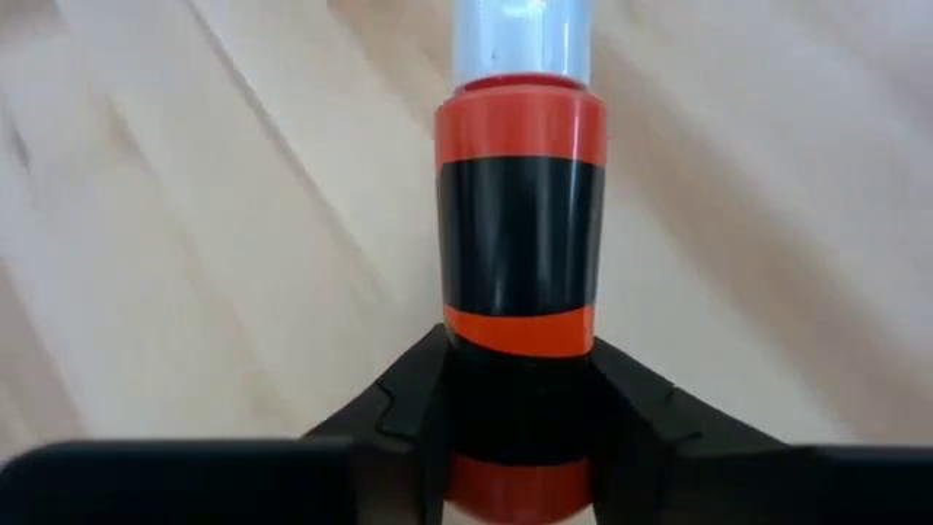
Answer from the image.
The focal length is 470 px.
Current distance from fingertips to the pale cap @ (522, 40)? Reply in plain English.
The pale cap @ (522, 40) is located 2.5 in from the end effector's fingertips.
